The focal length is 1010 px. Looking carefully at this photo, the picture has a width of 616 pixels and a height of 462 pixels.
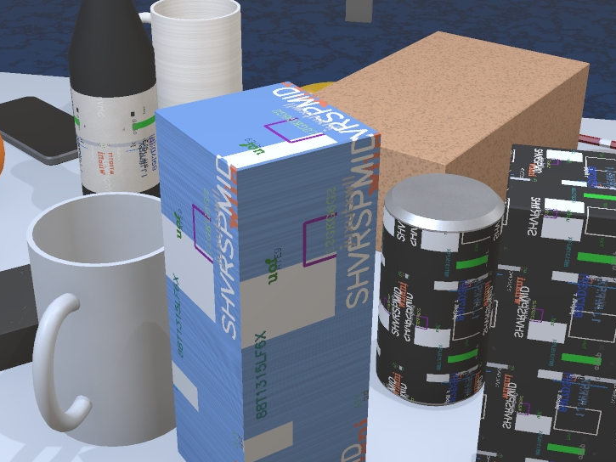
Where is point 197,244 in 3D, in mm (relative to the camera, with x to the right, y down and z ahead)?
(-49, 6, 450)

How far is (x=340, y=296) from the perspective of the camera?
1.509 feet

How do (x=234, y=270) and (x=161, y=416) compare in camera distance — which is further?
(x=161, y=416)

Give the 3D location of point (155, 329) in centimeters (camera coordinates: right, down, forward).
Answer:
(-8.0, 5.1, 52.6)

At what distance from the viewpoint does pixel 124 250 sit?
1.916 feet

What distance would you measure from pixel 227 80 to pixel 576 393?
591 millimetres

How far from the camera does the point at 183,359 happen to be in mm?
504

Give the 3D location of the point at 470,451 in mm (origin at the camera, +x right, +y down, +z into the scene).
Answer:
(89, 121, 550)

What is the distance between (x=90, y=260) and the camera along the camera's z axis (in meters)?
0.58

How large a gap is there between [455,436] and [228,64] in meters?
0.50

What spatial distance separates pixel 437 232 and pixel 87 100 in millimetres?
294

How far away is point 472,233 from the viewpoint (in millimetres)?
527

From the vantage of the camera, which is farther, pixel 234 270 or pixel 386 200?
pixel 386 200

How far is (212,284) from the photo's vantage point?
1.469 feet

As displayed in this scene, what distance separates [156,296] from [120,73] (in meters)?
0.23

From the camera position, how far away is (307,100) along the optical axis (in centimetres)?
46.3

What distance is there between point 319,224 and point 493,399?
0.11 meters

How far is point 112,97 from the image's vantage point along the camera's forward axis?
69.5 cm

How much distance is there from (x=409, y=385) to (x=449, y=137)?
0.21m

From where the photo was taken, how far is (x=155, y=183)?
2.443 feet
